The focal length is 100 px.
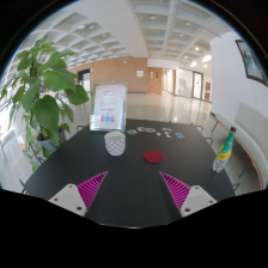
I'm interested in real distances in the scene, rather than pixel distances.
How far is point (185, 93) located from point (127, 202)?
7793 millimetres

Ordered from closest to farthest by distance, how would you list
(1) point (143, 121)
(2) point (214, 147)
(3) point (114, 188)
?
(3) point (114, 188) < (1) point (143, 121) < (2) point (214, 147)

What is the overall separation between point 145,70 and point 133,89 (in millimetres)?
1701

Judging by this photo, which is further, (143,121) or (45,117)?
(143,121)

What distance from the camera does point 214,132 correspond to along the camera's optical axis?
66.09 inches

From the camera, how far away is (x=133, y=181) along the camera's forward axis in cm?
32.8

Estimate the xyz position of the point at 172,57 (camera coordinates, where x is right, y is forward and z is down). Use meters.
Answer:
(2.691, 5.441, -5.254)

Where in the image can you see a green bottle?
[225,150]

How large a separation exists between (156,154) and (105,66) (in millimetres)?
8162

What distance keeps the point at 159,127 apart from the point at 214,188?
56.0cm

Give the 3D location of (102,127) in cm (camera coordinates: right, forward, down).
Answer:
(-20.9, 66.8, -4.2)

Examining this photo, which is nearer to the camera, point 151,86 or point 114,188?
point 114,188

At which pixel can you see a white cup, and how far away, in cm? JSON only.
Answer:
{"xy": [115, 144], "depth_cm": 41.8}

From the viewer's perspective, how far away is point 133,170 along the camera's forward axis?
376 mm

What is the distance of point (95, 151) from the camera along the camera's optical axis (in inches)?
18.61

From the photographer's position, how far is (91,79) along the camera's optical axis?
6879 mm

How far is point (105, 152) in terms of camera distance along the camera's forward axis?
469mm

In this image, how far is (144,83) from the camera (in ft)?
22.468

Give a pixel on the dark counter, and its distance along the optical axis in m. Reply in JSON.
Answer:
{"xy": [72, 162], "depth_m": 0.385}

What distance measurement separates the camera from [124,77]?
22.126ft

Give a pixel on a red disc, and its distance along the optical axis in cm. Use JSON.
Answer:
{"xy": [153, 154], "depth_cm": 45.8}
